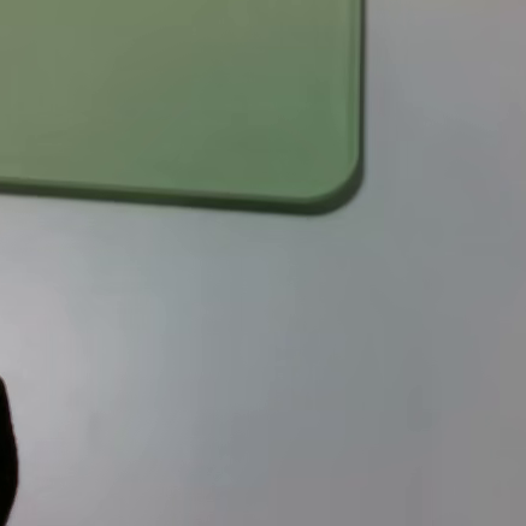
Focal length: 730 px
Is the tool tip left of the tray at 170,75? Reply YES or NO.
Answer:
NO
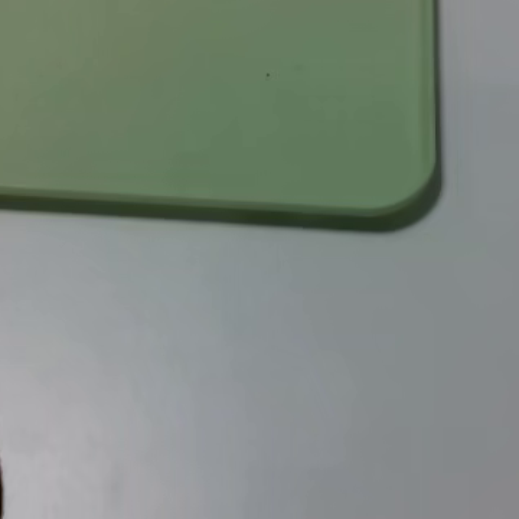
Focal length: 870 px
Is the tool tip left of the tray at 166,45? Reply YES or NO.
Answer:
NO
